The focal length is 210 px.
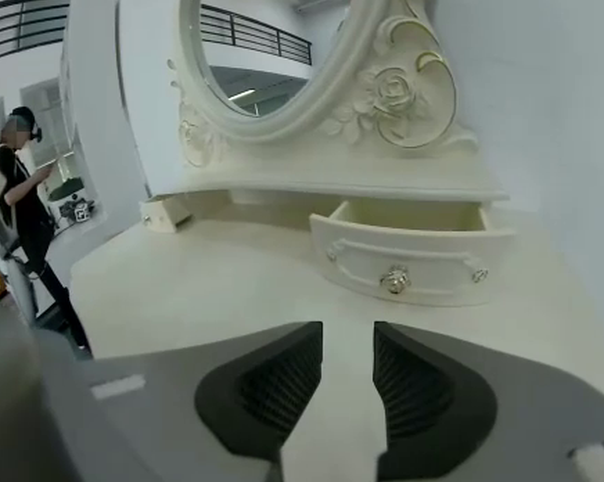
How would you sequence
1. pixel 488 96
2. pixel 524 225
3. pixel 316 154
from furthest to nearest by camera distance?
pixel 316 154, pixel 524 225, pixel 488 96

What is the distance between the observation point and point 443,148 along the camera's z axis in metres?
0.225

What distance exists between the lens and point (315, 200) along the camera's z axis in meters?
0.377

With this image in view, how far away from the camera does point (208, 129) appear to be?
0.468m

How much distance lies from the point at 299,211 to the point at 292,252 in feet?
0.425

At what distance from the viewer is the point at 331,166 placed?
11.84 inches

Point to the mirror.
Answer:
[270,6]

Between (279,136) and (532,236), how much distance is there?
1.429 ft

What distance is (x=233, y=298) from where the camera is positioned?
24.1 cm

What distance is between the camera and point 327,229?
0.179 meters

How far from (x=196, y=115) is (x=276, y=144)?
0.270 m

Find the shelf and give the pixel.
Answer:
(365, 197)

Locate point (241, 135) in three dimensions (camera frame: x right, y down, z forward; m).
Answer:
(-0.130, -0.213, 0.404)

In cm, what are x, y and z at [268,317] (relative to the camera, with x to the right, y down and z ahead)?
(-3.5, 7.5, 20.4)

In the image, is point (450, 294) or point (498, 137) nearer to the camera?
point (450, 294)

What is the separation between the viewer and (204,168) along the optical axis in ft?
1.748

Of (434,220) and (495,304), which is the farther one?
(434,220)

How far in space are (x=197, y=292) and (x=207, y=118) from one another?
0.398m

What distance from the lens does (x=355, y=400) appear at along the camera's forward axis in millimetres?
120
